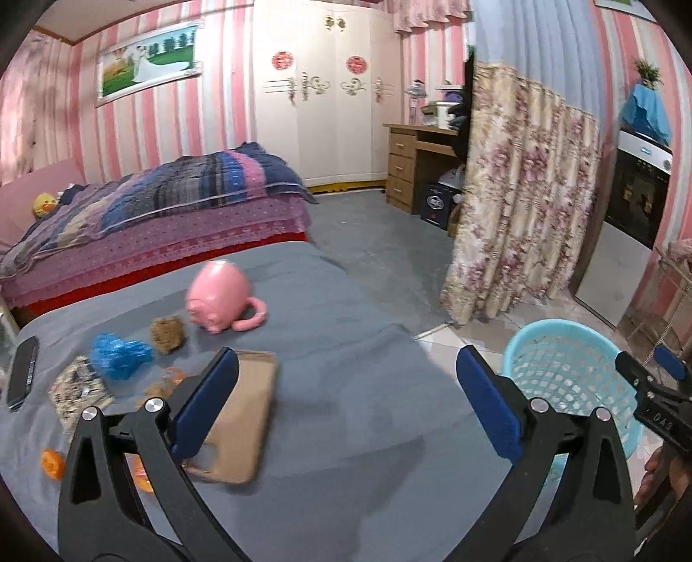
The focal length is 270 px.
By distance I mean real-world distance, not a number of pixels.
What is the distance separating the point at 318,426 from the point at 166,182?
132.9 centimetres

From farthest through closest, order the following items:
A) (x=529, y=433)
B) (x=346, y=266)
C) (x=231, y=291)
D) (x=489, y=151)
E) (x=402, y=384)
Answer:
(x=346, y=266) > (x=489, y=151) > (x=231, y=291) > (x=402, y=384) > (x=529, y=433)

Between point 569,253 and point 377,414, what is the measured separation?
4.064ft

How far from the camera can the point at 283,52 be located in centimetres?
177.2

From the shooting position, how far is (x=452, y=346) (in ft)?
3.052

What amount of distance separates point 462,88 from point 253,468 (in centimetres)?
227.0

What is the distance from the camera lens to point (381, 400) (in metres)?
0.239

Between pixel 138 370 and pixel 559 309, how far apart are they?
161.1 centimetres

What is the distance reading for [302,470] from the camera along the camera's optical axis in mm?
177

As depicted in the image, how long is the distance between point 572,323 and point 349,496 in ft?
1.262

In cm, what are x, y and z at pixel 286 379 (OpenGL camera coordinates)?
(-6.1, -10.8, -25.7)

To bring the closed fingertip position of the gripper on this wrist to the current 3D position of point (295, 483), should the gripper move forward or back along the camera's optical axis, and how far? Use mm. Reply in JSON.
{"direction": "forward", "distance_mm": 36}

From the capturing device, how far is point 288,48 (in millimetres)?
1766

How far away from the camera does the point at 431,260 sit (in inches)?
58.86

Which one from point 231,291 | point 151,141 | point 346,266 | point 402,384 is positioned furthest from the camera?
point 151,141

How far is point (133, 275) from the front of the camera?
97.6 centimetres

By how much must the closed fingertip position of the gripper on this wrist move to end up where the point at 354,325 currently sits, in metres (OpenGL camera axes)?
(0.012, -0.026, -0.191)

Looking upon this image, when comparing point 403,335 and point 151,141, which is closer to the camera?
point 403,335

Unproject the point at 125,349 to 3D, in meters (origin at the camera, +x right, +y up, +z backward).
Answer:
(-0.262, -0.089, -0.228)

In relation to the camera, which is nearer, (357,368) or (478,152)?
(357,368)

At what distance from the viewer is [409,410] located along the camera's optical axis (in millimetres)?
227

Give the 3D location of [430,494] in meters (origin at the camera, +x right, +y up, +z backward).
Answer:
(0.069, -0.178, -0.154)

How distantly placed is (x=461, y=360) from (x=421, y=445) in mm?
150

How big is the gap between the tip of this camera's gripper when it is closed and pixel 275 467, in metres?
0.148

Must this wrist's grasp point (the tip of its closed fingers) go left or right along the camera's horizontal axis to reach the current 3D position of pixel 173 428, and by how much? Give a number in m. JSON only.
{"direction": "left", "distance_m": 0.049}

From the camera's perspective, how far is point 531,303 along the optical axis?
1123mm

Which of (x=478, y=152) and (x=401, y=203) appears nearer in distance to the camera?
(x=478, y=152)
